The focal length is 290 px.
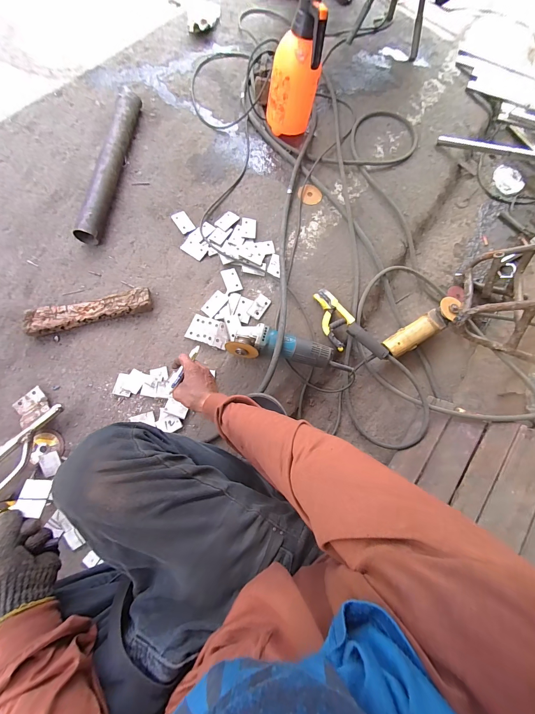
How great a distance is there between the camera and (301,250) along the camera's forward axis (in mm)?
836

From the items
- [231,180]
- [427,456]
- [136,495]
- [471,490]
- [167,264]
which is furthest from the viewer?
[231,180]

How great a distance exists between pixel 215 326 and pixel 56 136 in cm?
80.4

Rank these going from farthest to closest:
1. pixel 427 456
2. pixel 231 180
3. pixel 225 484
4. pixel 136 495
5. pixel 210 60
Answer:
pixel 210 60
pixel 231 180
pixel 427 456
pixel 225 484
pixel 136 495

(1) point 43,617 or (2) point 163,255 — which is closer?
(1) point 43,617

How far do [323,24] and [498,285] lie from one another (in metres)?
0.90

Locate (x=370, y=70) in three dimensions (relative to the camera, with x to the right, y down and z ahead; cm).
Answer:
(38.3, -106.8, 106.5)

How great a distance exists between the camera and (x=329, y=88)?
1.01m

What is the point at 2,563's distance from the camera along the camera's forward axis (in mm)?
364

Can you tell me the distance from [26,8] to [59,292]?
1.13 metres

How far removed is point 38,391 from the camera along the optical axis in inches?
25.74

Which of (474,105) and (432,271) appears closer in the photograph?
(432,271)

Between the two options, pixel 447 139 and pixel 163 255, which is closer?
pixel 163 255

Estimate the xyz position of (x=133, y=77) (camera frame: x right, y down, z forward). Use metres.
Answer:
(-0.452, -0.942, 0.964)

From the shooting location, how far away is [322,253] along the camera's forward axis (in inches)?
33.39

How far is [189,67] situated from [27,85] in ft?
1.71

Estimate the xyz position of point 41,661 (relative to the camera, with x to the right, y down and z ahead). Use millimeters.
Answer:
(-257, 347, 325)

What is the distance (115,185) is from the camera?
82.1 centimetres

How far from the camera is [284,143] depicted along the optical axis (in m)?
0.93

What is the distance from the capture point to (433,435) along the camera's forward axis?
72.0cm

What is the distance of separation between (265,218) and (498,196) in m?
0.89

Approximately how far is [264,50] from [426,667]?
4.554ft

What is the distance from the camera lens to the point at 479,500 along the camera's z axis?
603 millimetres
